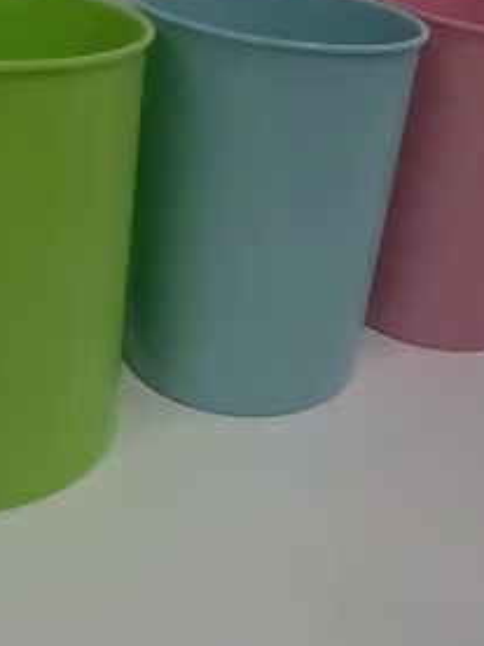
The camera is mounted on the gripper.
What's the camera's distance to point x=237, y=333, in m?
Maybe 0.521m.
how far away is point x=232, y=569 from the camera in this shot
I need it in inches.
The camera is 17.4in from point x=232, y=569.
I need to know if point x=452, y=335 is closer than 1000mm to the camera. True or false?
True.
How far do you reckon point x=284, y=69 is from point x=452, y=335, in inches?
The distance is about 10.5in.
